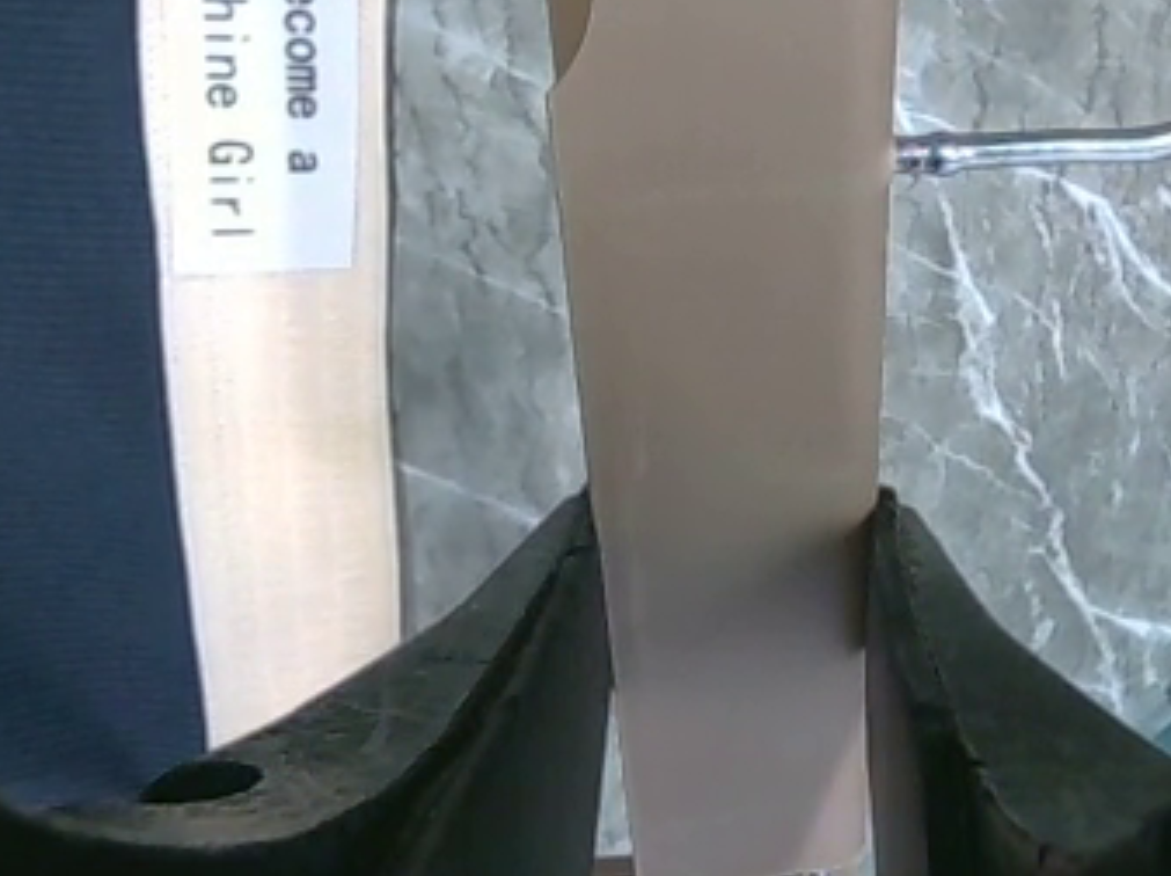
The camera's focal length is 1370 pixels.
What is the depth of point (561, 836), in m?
0.10
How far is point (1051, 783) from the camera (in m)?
0.07
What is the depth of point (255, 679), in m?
0.24
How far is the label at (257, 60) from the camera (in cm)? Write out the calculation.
True span ≈ 2.8 cm
Edges: (161, 60), (359, 60)
Apparent span = 359 - 161 = 198 px
Depth = focal length × true span / apparent span = 1370 × 2.8 / 198 = 19.4 cm
